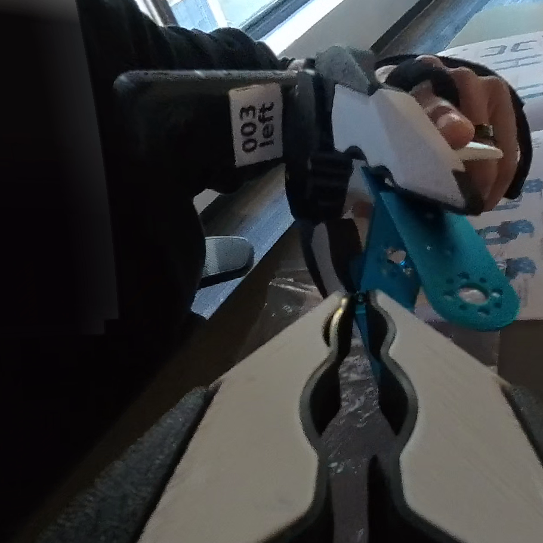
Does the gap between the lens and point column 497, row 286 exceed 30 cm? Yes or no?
No.
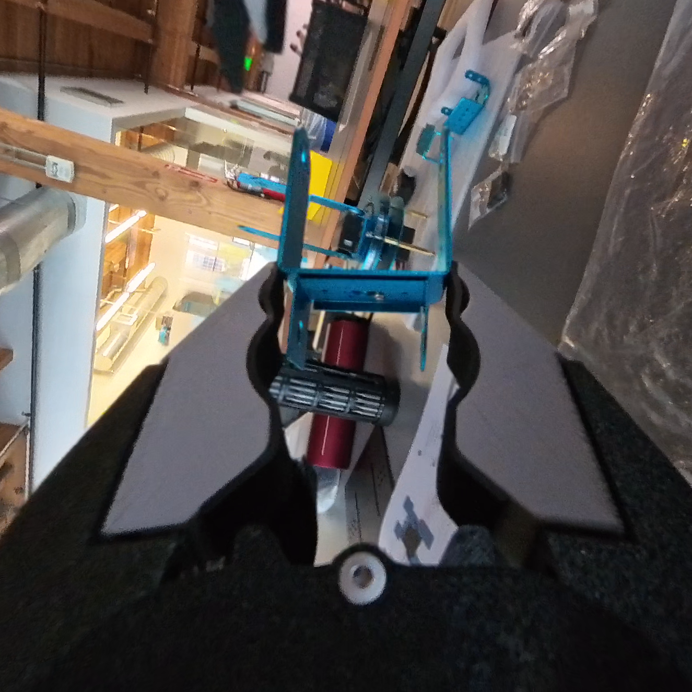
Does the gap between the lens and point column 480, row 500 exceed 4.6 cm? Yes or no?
Yes.
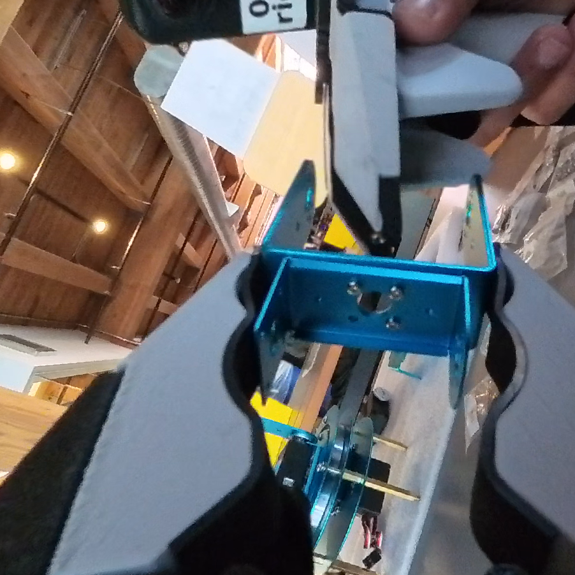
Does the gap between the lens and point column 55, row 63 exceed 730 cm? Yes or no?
No.
